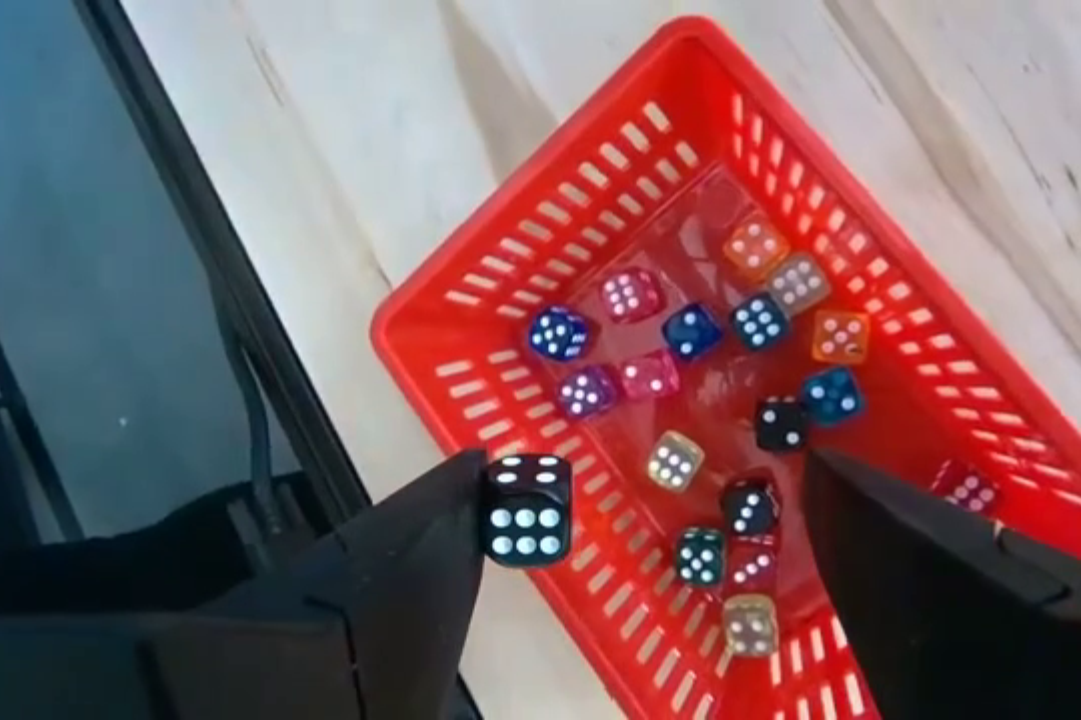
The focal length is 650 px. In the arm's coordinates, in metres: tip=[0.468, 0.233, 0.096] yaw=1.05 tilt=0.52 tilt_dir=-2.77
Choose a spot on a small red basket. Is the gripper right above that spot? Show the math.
Small red basket: pixel (601, 261)
Spot straight below the gripper: (749, 413)
Offset right in the picture ≈ -0.047 m
Offset up in the picture ≈ 0.046 m
Picture right, in the arm's axes = (cos(yaw), sin(yaw)) = (cos(1.05), sin(1.05)) = (0.498, 0.867)
Picture up, in the arm's axes = (-sin(yaw), cos(yaw)) = (-0.867, 0.498)
Move = offset right * picture right + offset up * picture up = -0.047 * (0.498, 0.867) + 0.046 * (-0.867, 0.498) = (-0.063, -0.018) m
Target = tip + move = (0.468, 0.233) + (-0.063, -0.018) = (0.405, 0.215) m
Length of the move = sqrt((-0.063)^2 + (-0.018)^2) = 0.066 m
Lined up (within 0.02 m)? 0.066 >= 0.02, so no
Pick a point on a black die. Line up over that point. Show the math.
Black die: pixel (523, 509)
Spot straight below the gripper: (749, 413)
Offset right in the picture ≈ -0.015 m
Offset up in the picture ≈ -0.004 m
Picture right, in the arm's axes = (cos(yaw), sin(yaw)) = (cos(1.05), sin(1.05)) = (0.498, 0.867)
Picture up, in the arm's axes = (-sin(yaw), cos(yaw)) = (-0.867, 0.498)
Move = offset right * picture right + offset up * picture up = -0.015 * (0.498, 0.867) + (-0.004) * (-0.867, 0.498) = (-0.004, -0.015) m
Target = tip + move = (0.468, 0.233) + (-0.004, -0.015) = (0.464, 0.218) m
Length of the move = sqrt((-0.004)^2 + (-0.015)^2) = 0.016 m
Lined up before moving (within 0.02 m)? 0.016 < 0.02, so yes
